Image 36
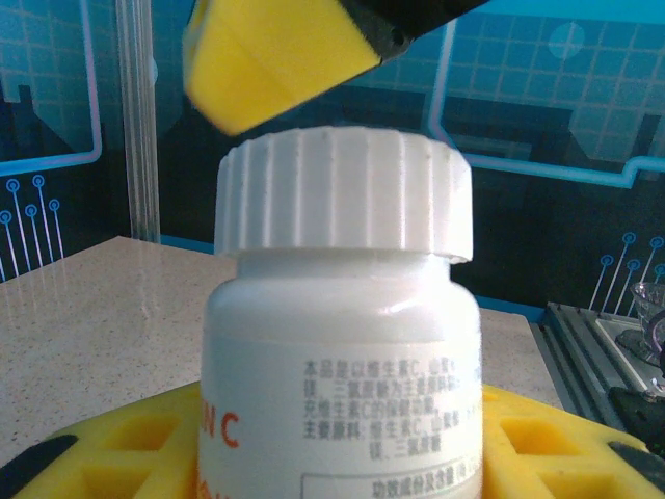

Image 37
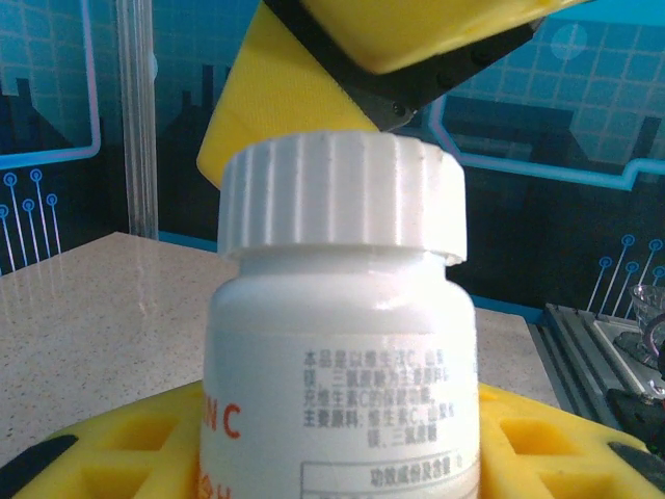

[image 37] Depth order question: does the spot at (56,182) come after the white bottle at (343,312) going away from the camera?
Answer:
Yes.
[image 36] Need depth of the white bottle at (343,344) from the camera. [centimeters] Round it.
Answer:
4
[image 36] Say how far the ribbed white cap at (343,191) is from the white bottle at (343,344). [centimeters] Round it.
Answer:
2
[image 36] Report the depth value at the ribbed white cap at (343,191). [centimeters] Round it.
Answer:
5
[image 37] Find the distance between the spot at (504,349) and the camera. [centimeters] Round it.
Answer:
51
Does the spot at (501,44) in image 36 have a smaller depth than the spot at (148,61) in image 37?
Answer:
Yes.
